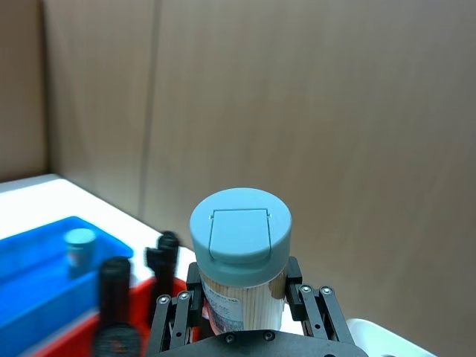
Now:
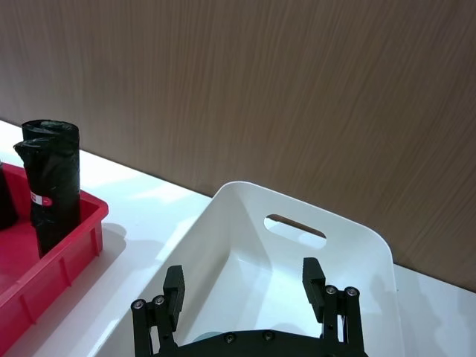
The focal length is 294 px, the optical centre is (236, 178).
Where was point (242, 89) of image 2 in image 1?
[361, 236]
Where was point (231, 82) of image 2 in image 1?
[352, 229]
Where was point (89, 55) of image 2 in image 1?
hidden
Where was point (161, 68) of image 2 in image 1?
[292, 211]
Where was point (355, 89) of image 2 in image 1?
[469, 252]
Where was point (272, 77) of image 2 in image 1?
[389, 231]
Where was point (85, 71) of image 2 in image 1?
hidden
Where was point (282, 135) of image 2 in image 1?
[395, 278]
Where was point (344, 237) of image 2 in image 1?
out of view
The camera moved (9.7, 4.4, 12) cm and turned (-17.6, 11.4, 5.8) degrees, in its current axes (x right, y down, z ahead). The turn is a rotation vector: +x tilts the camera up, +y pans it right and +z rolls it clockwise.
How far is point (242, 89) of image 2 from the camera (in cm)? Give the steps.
Same point in image 1: (361, 236)
Lens distortion: small
Without the rotation = (361, 236) rotated by (17.6, -11.4, -5.8) degrees = (296, 135)
Shift in x = 296 - 242 = 54 px
Pixels from centre = 296 - 236 = 60 px
Depth = (focal length * move right - pixels from centre * move ahead) / shift = (294 * 9.7 - 60 * 12) / 54 = (2851.8 - 720) / 54 = 2131.8 / 54 = 39.5 cm
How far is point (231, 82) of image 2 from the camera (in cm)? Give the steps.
Same point in image 1: (352, 229)
Lens distortion: small
Without the rotation = (352, 229) rotated by (17.6, -11.4, -5.8) degrees = (288, 129)
Shift in x = 288 - 231 = 57 px
Pixels from centre = 288 - 236 = 52 px
Depth = (focal length * move right - pixels from centre * move ahead) / shift = (294 * 9.7 - 52 * 12) / 57 = (2851.8 - 624) / 57 = 2227.8 / 57 = 39.1 cm
